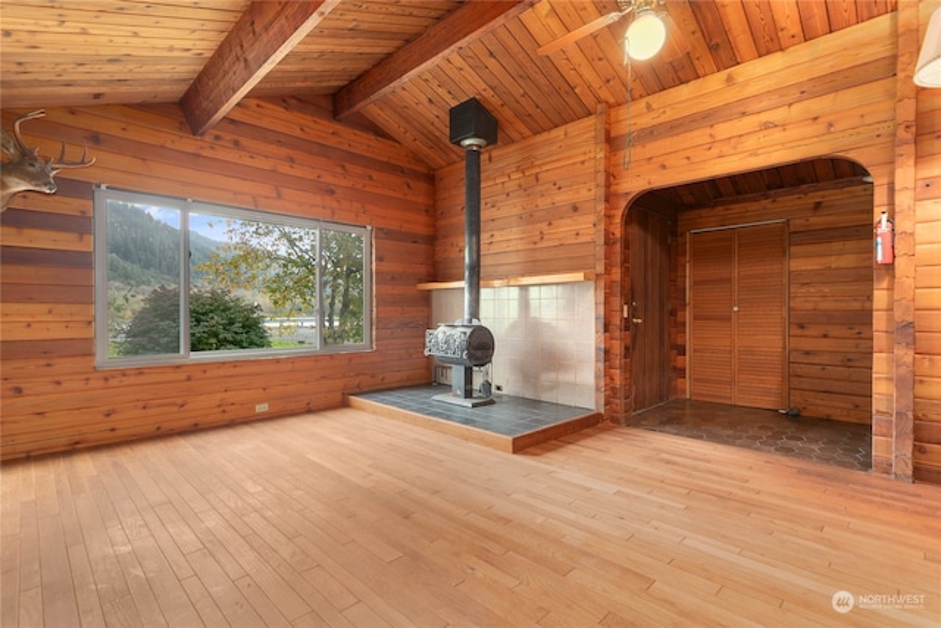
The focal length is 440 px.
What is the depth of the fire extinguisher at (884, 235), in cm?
290.8
